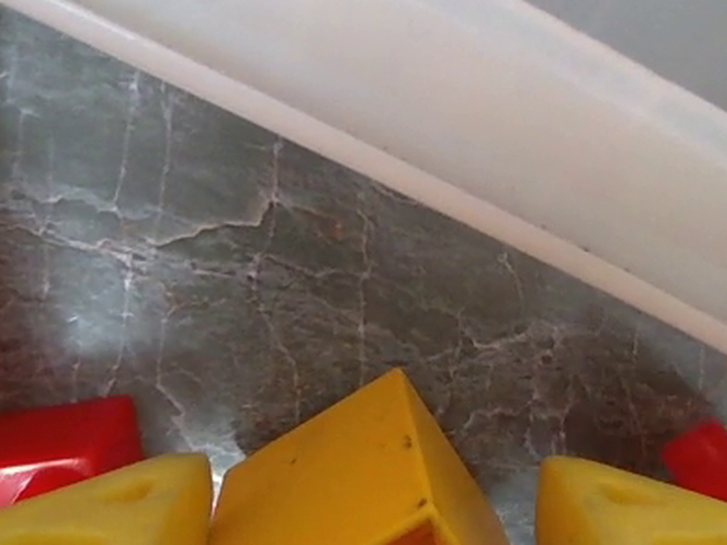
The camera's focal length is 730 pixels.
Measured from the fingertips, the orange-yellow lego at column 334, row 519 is 1.3 cm away.
